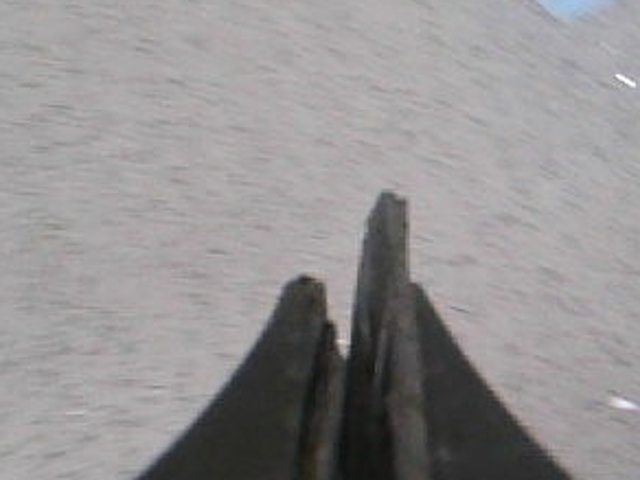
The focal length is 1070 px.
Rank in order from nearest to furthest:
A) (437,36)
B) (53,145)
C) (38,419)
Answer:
1. (38,419)
2. (53,145)
3. (437,36)

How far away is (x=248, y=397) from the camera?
0.095 metres

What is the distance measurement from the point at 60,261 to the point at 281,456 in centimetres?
28.4

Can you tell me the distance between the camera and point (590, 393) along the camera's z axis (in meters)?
0.320

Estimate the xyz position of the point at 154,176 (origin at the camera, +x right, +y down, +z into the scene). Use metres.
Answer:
(-0.057, -0.022, 0.376)

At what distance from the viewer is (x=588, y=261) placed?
1.139 ft

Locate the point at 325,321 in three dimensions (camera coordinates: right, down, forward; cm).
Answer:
(0.1, 0.8, 11.6)

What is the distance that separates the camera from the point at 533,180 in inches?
14.47

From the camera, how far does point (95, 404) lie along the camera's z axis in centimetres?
32.5

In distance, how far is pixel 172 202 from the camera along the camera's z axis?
36.9 centimetres

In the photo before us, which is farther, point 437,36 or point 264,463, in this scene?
point 437,36

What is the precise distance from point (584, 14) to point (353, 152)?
0.116m

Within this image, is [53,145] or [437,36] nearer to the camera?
[53,145]

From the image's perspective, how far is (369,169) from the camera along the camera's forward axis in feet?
1.227

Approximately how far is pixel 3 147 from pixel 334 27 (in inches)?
5.20

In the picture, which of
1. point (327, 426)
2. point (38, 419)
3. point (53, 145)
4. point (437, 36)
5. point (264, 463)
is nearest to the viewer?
point (264, 463)

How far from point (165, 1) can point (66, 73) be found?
5.3 centimetres

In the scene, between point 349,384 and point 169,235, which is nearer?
point 349,384

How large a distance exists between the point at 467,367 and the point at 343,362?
24 mm

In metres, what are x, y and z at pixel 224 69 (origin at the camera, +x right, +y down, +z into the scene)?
(-0.036, -0.065, 0.406)

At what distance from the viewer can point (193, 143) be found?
0.384 metres

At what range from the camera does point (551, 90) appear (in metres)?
0.393

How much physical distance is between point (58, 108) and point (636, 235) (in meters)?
0.211
